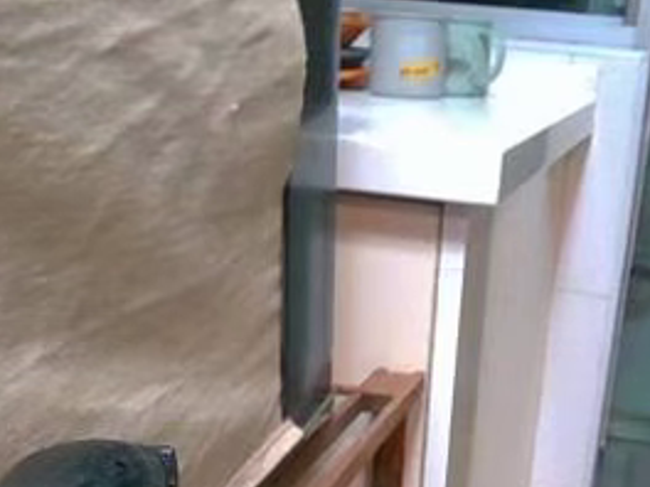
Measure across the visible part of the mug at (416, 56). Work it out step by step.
Real size: about 6.9 cm
Edges: (370, 56), (444, 56)
Size in pixels = 444 - 370 = 74 px
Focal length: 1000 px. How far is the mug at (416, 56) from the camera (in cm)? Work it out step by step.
Depth = focal length * real size / size in pixels = 1000 * 6.9 / 74 = 93.2 cm
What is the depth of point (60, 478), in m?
0.08
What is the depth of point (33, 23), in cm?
27.0
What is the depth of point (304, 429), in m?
0.54
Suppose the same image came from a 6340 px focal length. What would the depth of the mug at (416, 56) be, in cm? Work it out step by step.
Depth = focal length * real size / size in pixels = 6340 * 6.9 / 74 = 591.2 cm
